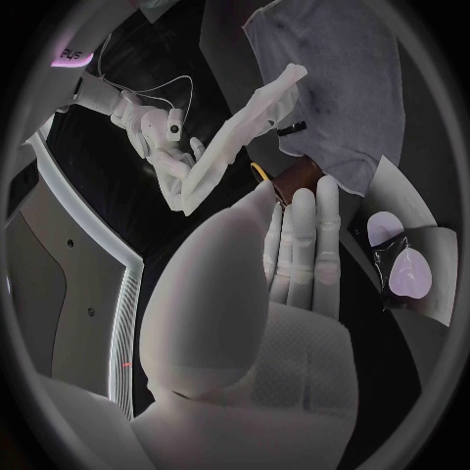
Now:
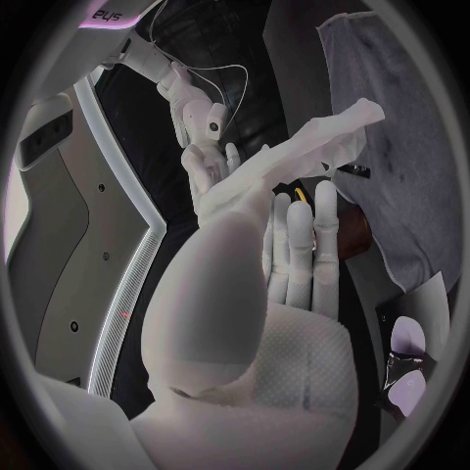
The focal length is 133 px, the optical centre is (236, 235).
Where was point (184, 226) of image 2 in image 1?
[161, 252]
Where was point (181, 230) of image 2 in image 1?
[159, 257]
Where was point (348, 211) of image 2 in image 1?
[297, 162]
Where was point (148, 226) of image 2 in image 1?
[124, 267]
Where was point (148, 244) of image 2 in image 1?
[129, 285]
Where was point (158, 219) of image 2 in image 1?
[132, 257]
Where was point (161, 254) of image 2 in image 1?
[144, 288]
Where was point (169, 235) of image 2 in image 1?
[148, 268]
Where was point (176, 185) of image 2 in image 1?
[143, 215]
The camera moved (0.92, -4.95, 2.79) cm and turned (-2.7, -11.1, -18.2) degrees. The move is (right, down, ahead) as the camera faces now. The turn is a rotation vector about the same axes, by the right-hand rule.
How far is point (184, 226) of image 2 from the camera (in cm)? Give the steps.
Match in image 1: (161, 252)
Lens distortion: too large to triangulate
Estimated depth ≈ 139.8 cm
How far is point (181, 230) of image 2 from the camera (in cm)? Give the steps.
Match in image 1: (159, 257)
Lens distortion: too large to triangulate
Estimated depth ≈ 137.9 cm
